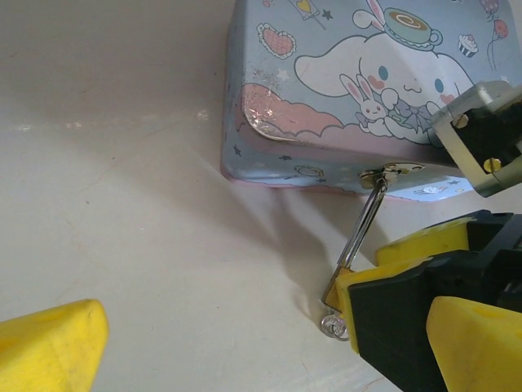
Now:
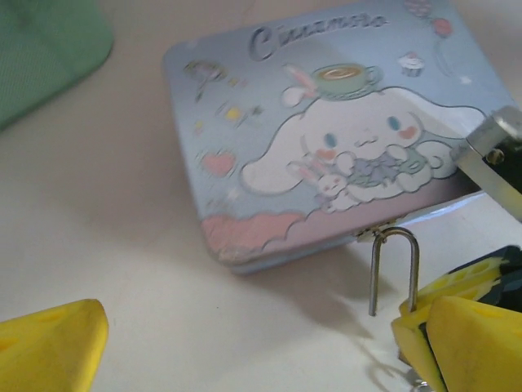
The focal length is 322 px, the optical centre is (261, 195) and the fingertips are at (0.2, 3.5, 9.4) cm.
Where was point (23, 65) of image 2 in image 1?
out of view
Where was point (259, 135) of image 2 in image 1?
[323, 37]
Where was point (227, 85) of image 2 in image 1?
out of view
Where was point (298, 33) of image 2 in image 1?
out of view
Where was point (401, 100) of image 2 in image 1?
[451, 70]
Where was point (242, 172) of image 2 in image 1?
[297, 61]
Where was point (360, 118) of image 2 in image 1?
[413, 67]
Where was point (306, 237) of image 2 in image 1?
[338, 142]
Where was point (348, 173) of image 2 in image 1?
[389, 107]
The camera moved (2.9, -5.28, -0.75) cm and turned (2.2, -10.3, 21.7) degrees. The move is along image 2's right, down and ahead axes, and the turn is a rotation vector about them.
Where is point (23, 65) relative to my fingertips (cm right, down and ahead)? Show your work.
Same point in image 1: out of view, so can't triangulate
Estimated depth ≈ 22.0 cm
Right of the camera ≈ -16.5 cm
Down from the camera ≈ -9.0 cm
From the fingertips = (right, down, depth) − fingertips = (-16.5, -9.0, 22.0) − (0.2, 3.5, 9.4) = (-16.7, -12.5, 12.6) cm
Between the fingers? no
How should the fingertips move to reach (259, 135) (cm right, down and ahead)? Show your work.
Same point in image 1: (323, 37)
Lens distortion: small
With the camera's turn undone = (323, 37) rotated by (-2.2, 10.3, -21.7) degrees = (319, 24)
Parallax in y = 24 − 135 = -111 px
Pixels from centre = 24 − 195 = -171 px
Depth = (focal length × move down − pixels from centre × move ahead) ÷ parallax = (322 × (-5.28) − (-171) × (-0.75)) ÷ (-111) = (-1700.16 − 128.25) ÷ (-111) = -1828.41 ÷ (-111) = 16.5 cm
Right of the camera = (x − centre x) × depth ÷ focal length = (259 − 261) × 16.5 ÷ 322 = -0.1 cm
Down from the camera = (y − centre y) × depth ÷ focal length = (135 − 195) × 16.5 ÷ 322 = -3.1 cm
From the fingertips = (right, down, depth) − fingertips = (-0.1, -3.1, 16.5) − (0.2, 3.5, 9.4) = (-0.3, -6.6, 7.1) cm
Between the fingers? no
